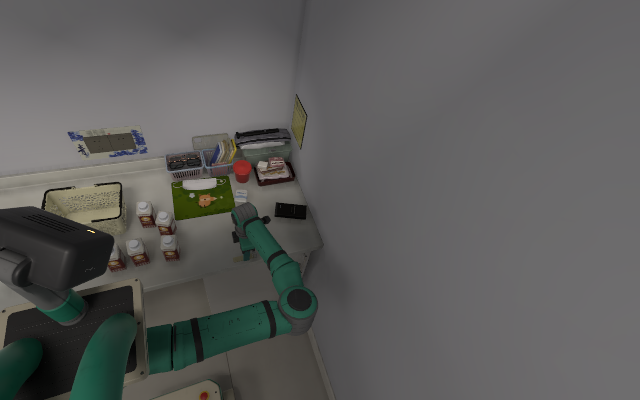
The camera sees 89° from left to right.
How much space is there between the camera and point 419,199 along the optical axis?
0.786m

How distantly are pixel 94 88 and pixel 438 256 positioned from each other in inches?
49.99

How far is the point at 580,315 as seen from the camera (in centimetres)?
48.4

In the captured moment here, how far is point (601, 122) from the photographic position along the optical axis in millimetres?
416

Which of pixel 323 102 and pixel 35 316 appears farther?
pixel 323 102

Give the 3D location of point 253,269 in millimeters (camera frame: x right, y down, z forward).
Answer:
(-306, 320, 1514)

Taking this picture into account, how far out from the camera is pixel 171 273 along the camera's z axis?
4.185ft

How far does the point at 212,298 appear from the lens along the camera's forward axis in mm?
1618

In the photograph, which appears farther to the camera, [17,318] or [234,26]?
[234,26]

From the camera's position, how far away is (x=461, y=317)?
723 millimetres

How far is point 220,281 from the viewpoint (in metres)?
1.494

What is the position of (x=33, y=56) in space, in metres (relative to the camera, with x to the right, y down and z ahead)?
(-0.898, -0.450, 1.031)

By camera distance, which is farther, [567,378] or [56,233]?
[567,378]

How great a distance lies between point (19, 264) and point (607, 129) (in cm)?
76.5

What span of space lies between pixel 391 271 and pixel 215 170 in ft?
3.201

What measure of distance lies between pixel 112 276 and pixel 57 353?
30.00 inches

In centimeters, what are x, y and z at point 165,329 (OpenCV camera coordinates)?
(-34.1, 28.6, 72.6)

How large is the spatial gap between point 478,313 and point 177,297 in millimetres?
1814

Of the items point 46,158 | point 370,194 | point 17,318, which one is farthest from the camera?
point 46,158

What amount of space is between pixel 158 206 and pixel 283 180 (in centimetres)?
57.1

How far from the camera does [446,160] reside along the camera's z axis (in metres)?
0.680

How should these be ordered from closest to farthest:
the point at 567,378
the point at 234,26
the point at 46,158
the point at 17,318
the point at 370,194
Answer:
the point at 567,378 → the point at 17,318 → the point at 370,194 → the point at 234,26 → the point at 46,158

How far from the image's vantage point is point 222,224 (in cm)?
144.2
